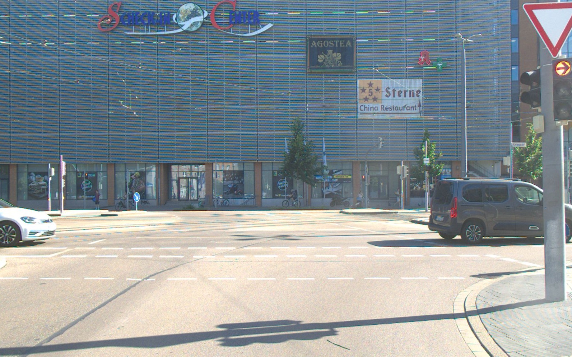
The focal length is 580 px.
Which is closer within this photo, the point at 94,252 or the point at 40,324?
the point at 40,324

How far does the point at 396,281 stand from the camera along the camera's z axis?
982cm

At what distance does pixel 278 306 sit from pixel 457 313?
2.34 meters

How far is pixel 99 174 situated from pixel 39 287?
189 ft

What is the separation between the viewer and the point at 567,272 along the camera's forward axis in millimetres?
10699

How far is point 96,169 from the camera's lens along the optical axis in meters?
63.9

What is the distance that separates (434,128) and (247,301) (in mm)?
57389

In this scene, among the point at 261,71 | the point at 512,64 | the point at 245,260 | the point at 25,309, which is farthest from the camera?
the point at 512,64

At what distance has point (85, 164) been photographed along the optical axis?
2513 inches

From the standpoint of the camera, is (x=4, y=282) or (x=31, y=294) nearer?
(x=31, y=294)

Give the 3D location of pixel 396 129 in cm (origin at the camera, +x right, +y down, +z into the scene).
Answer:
(1190, -503, 6243)

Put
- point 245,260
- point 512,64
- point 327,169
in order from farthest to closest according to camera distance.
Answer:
1. point 512,64
2. point 327,169
3. point 245,260

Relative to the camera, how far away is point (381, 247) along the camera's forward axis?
15040 mm

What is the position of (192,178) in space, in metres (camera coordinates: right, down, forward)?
(-10.53, 0.03, 65.48)

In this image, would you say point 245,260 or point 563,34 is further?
point 245,260

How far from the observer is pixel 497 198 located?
54.0 feet

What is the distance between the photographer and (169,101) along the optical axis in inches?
2481

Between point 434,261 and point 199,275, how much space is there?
5176mm

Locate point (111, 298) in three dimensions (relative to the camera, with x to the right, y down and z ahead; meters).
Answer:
(-2.43, 1.60, 8.08)

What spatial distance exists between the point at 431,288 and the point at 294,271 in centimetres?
269

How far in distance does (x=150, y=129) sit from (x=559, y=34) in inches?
2290

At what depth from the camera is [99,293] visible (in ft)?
27.7

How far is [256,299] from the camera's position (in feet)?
26.7
